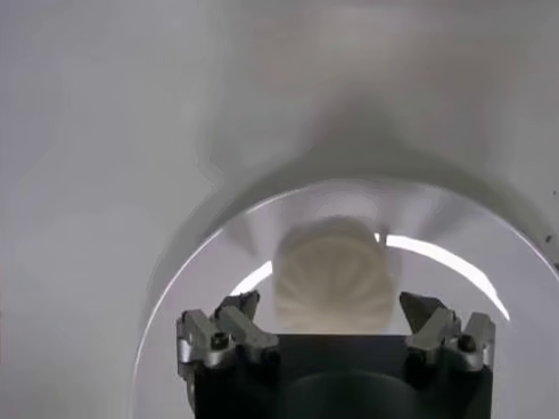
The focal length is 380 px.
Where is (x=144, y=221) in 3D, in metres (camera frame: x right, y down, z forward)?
(-0.096, 0.009, 0.279)

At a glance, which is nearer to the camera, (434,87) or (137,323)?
(434,87)

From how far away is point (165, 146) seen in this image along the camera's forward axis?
10.81 inches

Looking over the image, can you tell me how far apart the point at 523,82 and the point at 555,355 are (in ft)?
0.622

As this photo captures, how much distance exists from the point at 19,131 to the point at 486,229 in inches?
12.93

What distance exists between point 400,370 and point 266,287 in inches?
5.35

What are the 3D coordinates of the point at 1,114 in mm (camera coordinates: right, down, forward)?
(-196, -67, 285)

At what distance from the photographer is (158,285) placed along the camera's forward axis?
0.921ft

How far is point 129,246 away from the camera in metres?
0.281

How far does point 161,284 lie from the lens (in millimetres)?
281

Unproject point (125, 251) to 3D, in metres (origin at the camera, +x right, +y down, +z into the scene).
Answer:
(-0.110, 0.030, 0.282)

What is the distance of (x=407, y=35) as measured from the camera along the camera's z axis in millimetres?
253

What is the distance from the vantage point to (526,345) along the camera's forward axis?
24.6 cm

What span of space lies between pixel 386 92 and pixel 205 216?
0.506 feet

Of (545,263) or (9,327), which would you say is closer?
(545,263)

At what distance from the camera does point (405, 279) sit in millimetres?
253

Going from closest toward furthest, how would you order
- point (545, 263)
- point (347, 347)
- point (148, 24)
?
1. point (347, 347)
2. point (545, 263)
3. point (148, 24)

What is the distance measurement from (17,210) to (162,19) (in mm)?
170

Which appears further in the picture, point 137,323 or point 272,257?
point 137,323

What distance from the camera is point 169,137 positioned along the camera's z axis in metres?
0.274

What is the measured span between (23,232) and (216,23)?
0.668 ft

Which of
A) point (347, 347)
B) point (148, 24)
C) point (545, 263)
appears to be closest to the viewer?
point (347, 347)

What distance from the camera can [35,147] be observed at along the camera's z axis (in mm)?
283
